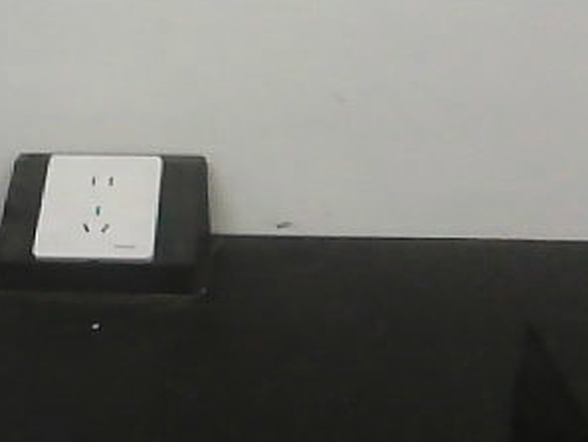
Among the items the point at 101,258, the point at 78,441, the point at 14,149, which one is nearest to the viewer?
the point at 78,441

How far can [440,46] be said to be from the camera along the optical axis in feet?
2.333

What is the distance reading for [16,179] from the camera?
735 mm

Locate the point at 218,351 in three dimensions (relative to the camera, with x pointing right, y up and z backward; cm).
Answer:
(-4.9, -8.4, -64.1)

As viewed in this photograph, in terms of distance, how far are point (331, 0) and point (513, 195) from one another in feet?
0.677

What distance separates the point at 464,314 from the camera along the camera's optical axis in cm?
68.0

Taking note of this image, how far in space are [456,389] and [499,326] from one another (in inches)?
3.07

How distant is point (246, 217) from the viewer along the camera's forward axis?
0.776 meters

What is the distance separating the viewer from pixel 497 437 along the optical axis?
575mm

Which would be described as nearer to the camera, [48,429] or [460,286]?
[48,429]

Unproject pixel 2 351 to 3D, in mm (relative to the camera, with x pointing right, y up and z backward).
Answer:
(-189, -85, -638)

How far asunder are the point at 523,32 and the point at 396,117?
10.9 cm

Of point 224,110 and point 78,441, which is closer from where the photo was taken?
point 78,441

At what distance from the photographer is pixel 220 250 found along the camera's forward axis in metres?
0.761

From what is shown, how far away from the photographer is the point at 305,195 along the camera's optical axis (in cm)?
76.7

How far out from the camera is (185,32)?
71.0 centimetres

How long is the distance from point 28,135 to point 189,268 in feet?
0.566

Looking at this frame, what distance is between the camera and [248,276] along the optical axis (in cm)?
72.6

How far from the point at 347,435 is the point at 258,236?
0.242 meters

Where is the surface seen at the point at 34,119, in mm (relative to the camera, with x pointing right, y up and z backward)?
(-200, 78, -742)

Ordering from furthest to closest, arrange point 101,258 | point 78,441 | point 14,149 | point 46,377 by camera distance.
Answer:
point 14,149
point 101,258
point 46,377
point 78,441

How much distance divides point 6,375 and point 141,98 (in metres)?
0.231

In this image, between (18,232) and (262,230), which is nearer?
(18,232)
